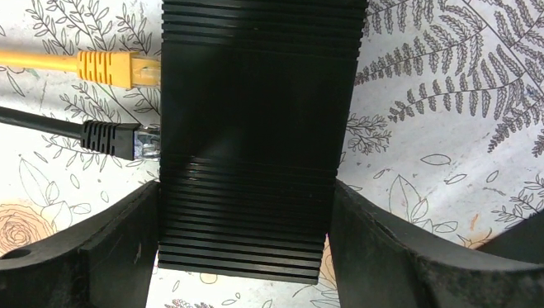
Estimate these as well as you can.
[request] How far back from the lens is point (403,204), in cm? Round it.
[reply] It's 17 centimeters away.
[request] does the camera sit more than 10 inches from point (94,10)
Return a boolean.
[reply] false
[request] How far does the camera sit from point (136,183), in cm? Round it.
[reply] Roughly 16 centimeters.
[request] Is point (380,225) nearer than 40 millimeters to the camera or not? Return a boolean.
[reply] false
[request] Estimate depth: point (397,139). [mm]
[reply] Close to 156 millimeters.
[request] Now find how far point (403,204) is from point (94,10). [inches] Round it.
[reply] They're about 6 inches apart.
